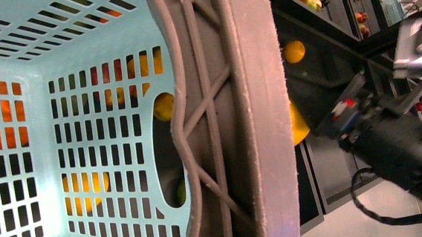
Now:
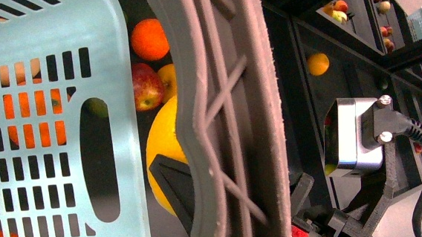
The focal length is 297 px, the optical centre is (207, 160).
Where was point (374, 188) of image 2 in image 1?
moved
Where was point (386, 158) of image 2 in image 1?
moved
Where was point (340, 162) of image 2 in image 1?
moved
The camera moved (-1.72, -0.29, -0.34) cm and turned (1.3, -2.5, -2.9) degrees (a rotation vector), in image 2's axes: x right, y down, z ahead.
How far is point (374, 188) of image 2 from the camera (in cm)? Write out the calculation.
Match in image 1: it moved, so can't triangulate
Depth ≈ 16.3 cm
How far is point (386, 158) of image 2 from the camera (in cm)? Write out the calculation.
Match in image 1: it moved, so can't triangulate
Depth ≈ 15.8 cm
